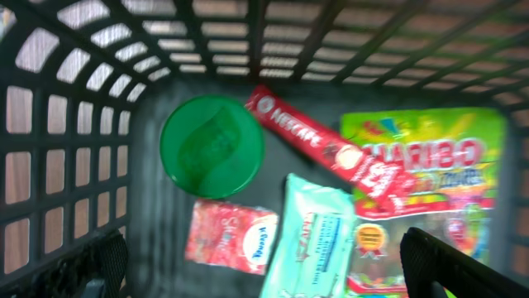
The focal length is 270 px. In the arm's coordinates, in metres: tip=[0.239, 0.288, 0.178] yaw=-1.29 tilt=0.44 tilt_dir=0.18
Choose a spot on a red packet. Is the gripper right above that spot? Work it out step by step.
Red packet: pixel (232, 233)
Spot straight below the gripper: (256, 181)
Offset right in the image ≈ -0.021 m
Offset up in the image ≈ -0.044 m
Image right, in the arm's axes = (cos(yaw), sin(yaw)) = (cos(-1.29), sin(-1.29)) = (0.277, -0.961)
Image up, in the arm's axes = (-sin(yaw), cos(yaw)) = (0.961, 0.277)
Move = offset right × image right + offset up × image up = -0.021 × (0.277, -0.961) + (-0.044) × (0.961, 0.277) = (-0.048, 0.008) m
Goal = tip + move = (0.239, 0.288) + (-0.048, 0.008) = (0.191, 0.296) m
Length of the move = √((-0.048)² + 0.008²) = 0.049 m
Lined up (within 0.02 m)? 0.049 ≥ 0.02, so no
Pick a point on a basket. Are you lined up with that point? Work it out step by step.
Basket: pixel (74, 106)
Spot straight below the gripper: (256, 181)
Offset right in the image ≈ -0.118 m
Offset up in the image ≈ 0.058 m
Image right, in the arm's axes = (cos(yaw), sin(yaw)) = (cos(-1.29), sin(-1.29)) = (0.277, -0.961)
Image up, in the arm's axes = (-sin(yaw), cos(yaw)) = (0.961, 0.277)
Move = offset right × image right + offset up × image up = -0.118 × (0.277, -0.961) + 0.058 × (0.961, 0.277) = (0.023, 0.129) m
Goal = tip + move = (0.239, 0.288) + (0.023, 0.129) = (0.262, 0.417) m
Length of the move = √(0.023² + 0.129²) = 0.131 m
Lined up (within 0.02 m)? 0.131 ≥ 0.02, so no
